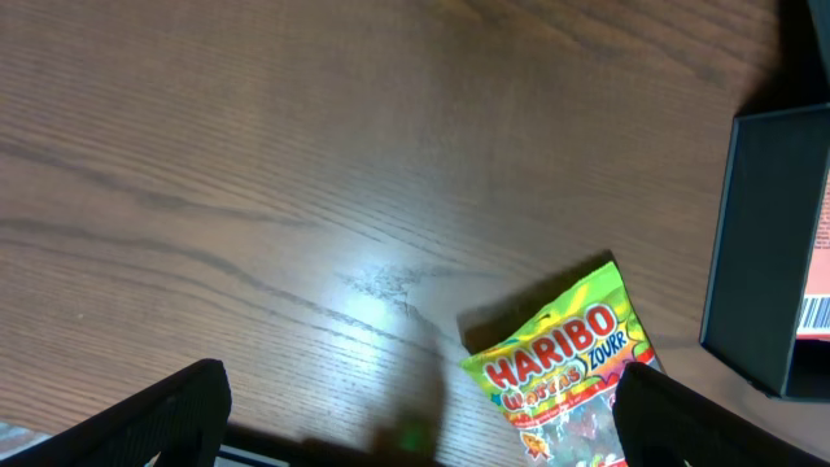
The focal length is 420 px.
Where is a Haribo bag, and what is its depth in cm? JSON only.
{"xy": [549, 374], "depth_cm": 32.3}
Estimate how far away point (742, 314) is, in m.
0.298
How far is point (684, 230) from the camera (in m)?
0.324
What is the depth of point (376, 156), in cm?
32.8
